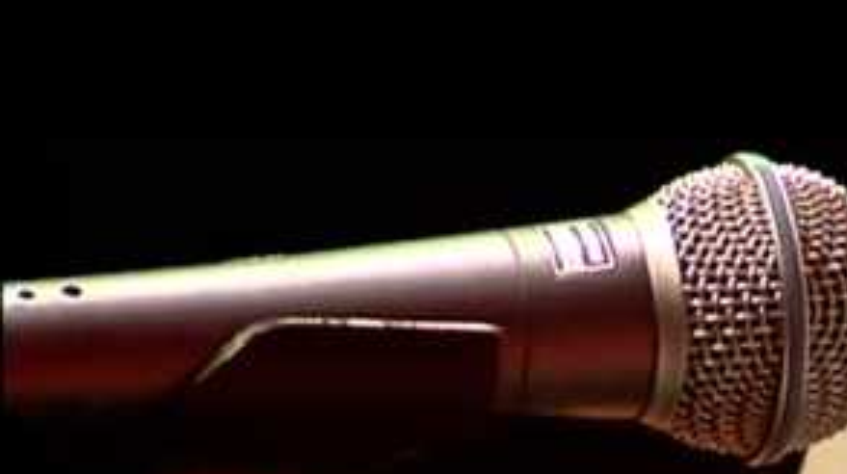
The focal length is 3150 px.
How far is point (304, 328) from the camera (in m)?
0.497
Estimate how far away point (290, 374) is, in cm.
49.9
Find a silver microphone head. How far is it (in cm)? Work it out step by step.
Pixel: (773, 310)
Edges: (764, 463), (781, 166)
Apparent span = √((781 − 764)² + (463 − 166)²) = 297 px
Physical span ≈ 5.1 cm
Depth = focal length × physical span ÷ apparent span = 3150 × 5.1 ÷ 297 = 54.1 cm
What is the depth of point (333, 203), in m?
0.741
